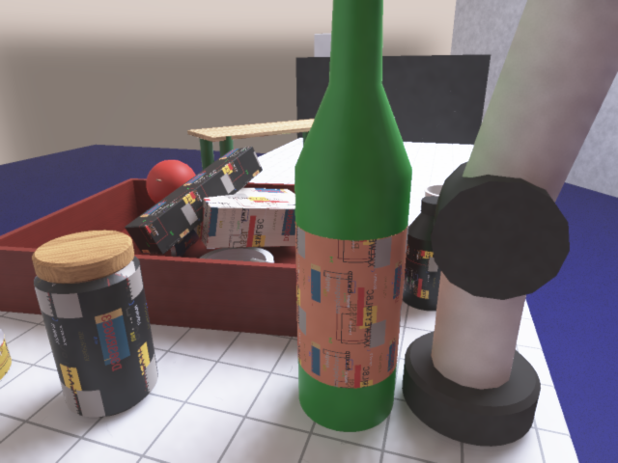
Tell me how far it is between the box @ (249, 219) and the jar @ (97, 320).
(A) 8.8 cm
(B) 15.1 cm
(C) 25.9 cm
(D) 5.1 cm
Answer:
(C)
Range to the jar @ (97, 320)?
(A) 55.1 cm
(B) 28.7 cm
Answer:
(B)
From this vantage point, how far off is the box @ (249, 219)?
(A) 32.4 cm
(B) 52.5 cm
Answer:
(B)
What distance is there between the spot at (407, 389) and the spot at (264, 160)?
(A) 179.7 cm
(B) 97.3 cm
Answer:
(B)
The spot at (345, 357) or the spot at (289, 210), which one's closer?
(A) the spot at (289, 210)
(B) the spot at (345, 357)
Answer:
(B)
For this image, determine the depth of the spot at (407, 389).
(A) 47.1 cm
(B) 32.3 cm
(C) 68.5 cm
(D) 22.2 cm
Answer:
(B)
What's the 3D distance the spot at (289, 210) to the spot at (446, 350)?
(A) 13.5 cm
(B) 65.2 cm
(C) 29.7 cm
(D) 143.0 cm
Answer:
(C)
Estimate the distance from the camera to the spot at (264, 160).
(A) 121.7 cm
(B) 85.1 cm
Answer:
(A)
